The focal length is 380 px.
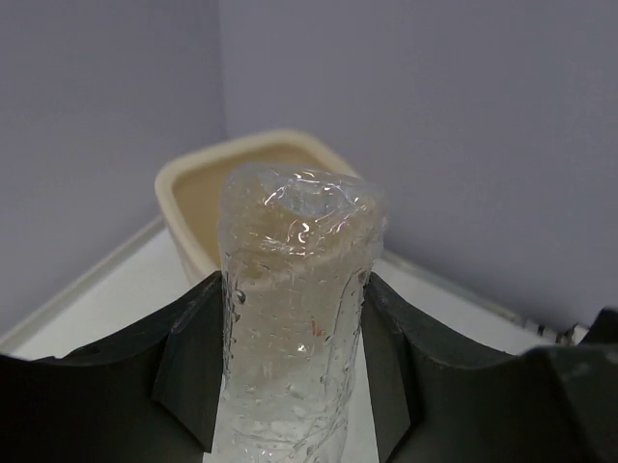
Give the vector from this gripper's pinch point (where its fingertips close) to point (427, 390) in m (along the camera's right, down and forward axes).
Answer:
(0.025, 0.009, -0.087)

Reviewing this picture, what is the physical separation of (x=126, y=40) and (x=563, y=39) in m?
0.529

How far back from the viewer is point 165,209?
36.2 cm

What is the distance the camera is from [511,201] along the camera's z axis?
0.549 metres

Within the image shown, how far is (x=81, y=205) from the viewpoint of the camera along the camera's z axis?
56.1cm

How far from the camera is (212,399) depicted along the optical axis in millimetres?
117

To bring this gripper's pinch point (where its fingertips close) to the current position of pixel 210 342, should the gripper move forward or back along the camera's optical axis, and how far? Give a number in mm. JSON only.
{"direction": "back", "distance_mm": 36}

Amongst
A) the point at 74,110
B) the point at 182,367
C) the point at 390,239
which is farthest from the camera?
the point at 390,239

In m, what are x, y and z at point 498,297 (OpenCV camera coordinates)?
(0.335, 0.109, 0.672)

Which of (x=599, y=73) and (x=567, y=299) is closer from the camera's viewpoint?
(x=599, y=73)

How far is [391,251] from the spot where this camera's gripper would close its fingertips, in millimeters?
604

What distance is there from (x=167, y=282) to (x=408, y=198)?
423 millimetres

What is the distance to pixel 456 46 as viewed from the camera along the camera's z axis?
0.461 m

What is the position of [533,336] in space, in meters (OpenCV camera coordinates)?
(0.364, 0.163, 0.614)

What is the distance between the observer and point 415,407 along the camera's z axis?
6.9cm

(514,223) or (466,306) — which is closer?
(514,223)

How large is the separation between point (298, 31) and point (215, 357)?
55.6 cm

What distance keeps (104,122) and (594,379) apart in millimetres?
615

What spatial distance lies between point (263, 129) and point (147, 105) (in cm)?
21.6

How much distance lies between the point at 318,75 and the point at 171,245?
0.376 metres

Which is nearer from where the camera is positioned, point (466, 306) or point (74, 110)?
point (74, 110)

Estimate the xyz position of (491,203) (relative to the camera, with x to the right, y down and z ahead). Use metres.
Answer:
(0.272, -0.051, 0.567)

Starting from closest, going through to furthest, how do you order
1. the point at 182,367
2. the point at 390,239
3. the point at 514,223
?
1. the point at 182,367
2. the point at 514,223
3. the point at 390,239

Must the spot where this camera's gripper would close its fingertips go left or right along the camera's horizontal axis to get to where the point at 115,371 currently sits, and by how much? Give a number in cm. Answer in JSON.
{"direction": "left", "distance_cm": 2.6}

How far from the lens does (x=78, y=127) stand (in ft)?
1.635

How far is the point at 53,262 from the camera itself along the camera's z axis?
564mm

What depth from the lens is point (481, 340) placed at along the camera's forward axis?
59.7 centimetres
